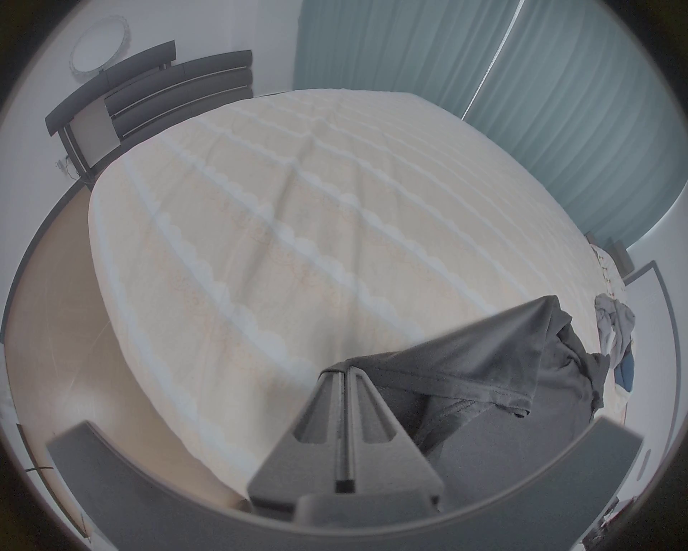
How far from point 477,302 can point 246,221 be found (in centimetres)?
24.1

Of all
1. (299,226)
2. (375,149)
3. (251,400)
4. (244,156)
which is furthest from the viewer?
(375,149)

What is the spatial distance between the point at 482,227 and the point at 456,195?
0.064 metres

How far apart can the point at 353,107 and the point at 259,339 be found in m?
0.530

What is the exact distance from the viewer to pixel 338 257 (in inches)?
6.19

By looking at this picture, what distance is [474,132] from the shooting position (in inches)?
25.23

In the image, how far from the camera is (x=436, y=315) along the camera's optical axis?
0.500 ft

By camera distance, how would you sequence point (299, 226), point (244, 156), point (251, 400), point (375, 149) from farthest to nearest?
point (375, 149), point (244, 156), point (299, 226), point (251, 400)

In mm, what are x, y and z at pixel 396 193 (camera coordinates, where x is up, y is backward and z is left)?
(102, -216, -68)

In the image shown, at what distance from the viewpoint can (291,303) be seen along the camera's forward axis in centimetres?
13.1

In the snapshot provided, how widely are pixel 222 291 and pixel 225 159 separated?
182 mm

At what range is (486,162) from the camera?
0.403 metres

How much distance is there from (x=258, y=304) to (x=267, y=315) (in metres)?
0.010

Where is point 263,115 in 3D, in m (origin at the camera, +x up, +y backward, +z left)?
(0.300, -0.266, 0.148)

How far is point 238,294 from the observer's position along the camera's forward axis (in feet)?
0.408

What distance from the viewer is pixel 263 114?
0.268 meters

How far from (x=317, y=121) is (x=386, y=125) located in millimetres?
159

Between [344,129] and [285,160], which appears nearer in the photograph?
[285,160]

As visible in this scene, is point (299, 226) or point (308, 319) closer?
point (308, 319)

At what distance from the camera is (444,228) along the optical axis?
0.206m

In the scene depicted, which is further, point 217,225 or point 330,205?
point 330,205

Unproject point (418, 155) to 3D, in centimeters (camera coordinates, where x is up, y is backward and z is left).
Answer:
(21.9, -28.9, -13.8)

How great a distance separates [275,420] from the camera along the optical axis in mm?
95
